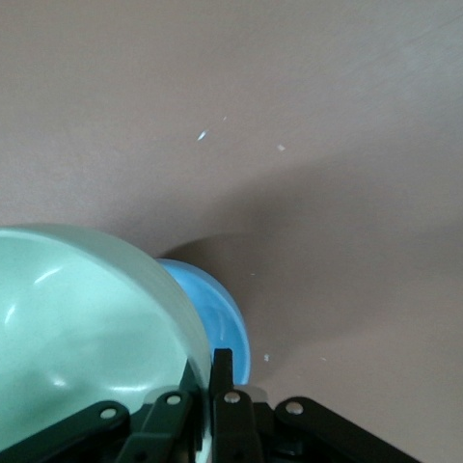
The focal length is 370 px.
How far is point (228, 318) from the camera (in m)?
0.27
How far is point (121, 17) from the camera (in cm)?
26.3
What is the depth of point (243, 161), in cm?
27.2
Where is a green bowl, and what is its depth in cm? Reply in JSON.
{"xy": [51, 338], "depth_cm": 17.5}
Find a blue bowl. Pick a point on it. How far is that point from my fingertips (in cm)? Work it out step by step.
Where the fingertips would meet: at (211, 368), depth: about 16.4 cm
Blue bowl: at (209, 309), depth: about 27.6 cm
Forward = object depth - fingertip depth = 27.6 - 16.4 = 11.2 cm
Right of the fingertips: about -0.8 cm
Down from the fingertips: about -0.3 cm
Distance = sqrt(forward^2 + right^2 + down^2) = sqrt(11.2^2 + (-0.8)^2 + (-0.3)^2) = 11.2 cm
